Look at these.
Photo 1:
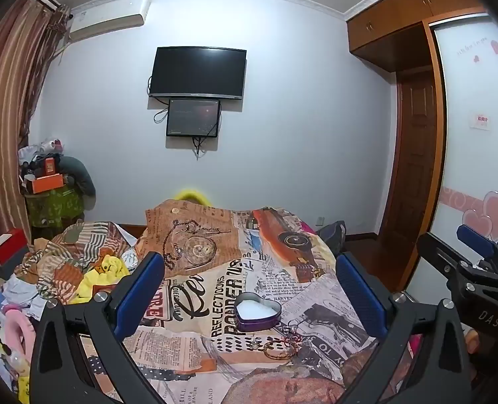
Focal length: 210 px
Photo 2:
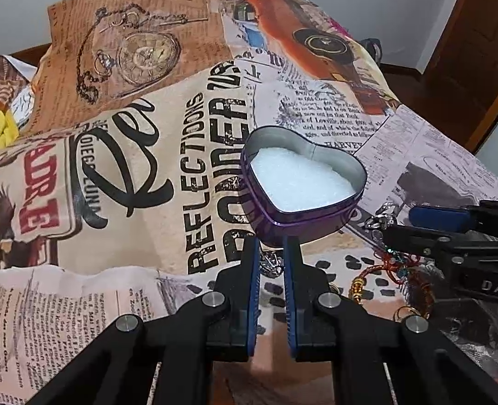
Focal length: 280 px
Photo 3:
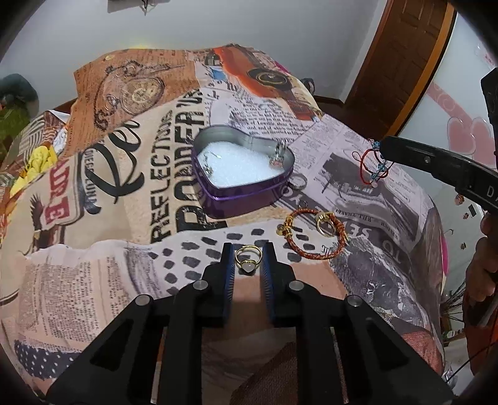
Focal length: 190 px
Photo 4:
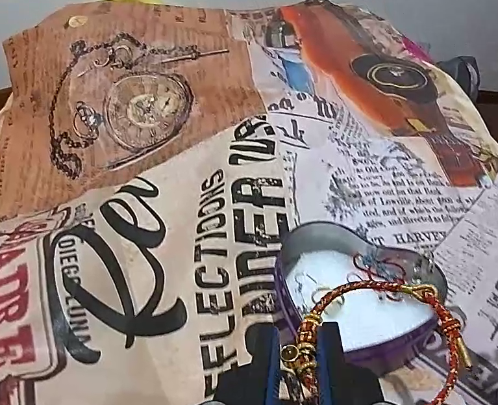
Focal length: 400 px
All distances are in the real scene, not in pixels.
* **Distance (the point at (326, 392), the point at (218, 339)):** 0.5 feet.
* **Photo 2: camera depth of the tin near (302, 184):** 0.7 feet.
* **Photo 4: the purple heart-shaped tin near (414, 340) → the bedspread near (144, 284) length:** 0.6 feet.
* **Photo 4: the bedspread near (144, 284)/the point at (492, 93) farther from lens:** The point at (492, 93).
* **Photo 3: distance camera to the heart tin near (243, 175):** 0.6 feet.
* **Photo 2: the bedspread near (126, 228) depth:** 0.7 feet.
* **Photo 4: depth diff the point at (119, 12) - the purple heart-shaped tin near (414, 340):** 1.5 feet.
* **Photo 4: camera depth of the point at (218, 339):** 0.7 feet.
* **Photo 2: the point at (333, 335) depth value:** 0.2 feet.
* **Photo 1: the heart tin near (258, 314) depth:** 1.2 feet.
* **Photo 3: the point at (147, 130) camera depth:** 0.8 feet.
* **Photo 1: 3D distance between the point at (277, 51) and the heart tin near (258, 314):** 6.1 feet.
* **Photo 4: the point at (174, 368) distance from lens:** 0.7 feet.
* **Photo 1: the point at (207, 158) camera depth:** 5.1 feet.
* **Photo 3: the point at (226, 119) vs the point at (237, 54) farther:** The point at (237, 54).
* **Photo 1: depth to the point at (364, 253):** 6.0 feet.
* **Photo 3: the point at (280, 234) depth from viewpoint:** 0.5 feet.
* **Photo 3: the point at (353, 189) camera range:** 0.7 feet.
